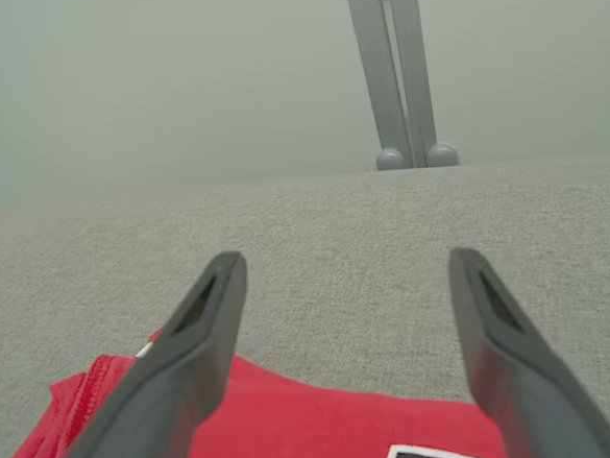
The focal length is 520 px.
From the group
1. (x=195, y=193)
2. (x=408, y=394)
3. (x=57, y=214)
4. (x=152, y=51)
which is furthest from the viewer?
(x=152, y=51)

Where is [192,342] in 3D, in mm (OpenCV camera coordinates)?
(-18, 18, 83)

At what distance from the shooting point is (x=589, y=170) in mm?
327

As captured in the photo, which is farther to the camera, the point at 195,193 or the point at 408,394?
the point at 195,193

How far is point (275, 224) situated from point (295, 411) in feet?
0.61

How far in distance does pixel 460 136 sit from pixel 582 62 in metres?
0.16

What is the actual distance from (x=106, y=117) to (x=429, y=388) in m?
0.74

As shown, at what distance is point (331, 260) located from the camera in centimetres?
30.0

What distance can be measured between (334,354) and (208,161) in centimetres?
61.0

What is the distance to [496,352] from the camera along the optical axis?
82 mm

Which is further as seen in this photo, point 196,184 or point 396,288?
point 196,184

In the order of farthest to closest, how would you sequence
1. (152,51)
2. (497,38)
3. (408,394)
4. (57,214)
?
1. (152,51)
2. (497,38)
3. (57,214)
4. (408,394)

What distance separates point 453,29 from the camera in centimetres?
57.3

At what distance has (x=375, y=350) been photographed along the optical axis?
0.23m

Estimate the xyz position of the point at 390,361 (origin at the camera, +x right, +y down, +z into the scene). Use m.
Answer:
(0.038, 0.058, 0.227)

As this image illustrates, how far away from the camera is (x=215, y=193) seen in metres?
0.42

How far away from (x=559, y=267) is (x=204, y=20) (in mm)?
565

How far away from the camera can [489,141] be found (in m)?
0.64

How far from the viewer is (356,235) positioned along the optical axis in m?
0.32

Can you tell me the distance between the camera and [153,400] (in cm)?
7.3

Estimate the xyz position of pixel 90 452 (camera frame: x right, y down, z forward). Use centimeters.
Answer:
(-2.6, 2.8, 6.5)

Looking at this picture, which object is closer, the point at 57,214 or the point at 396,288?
the point at 396,288

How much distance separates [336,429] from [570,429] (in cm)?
11.5
